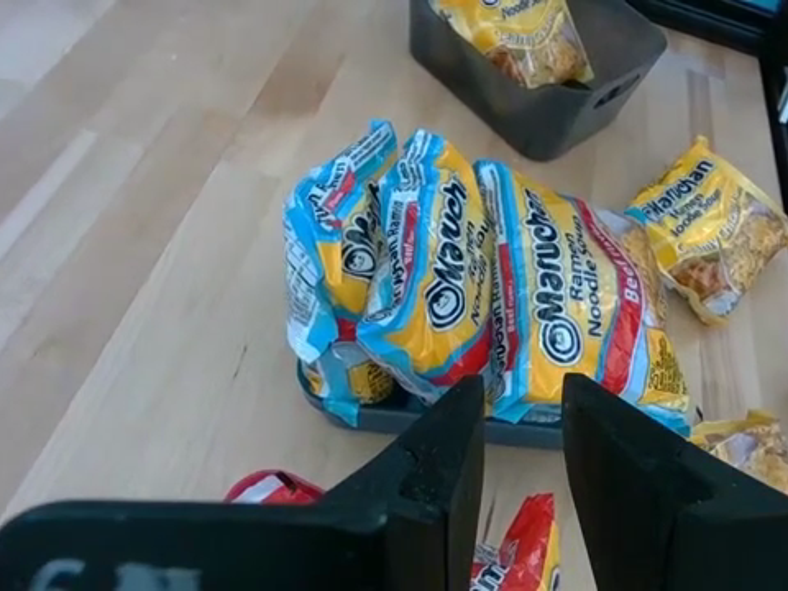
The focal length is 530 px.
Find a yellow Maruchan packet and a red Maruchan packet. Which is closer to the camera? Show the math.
Yellow Maruchan packet: at (719, 229), depth ≈ 40.6 cm
Red Maruchan packet: at (522, 567), depth ≈ 16.3 cm
Comparison: 16.3 < 40.6
Closer: red Maruchan packet
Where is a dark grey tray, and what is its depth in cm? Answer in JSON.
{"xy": [388, 417], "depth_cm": 27.0}
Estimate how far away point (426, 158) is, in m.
0.246
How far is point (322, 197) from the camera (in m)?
0.240
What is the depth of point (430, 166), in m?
0.243
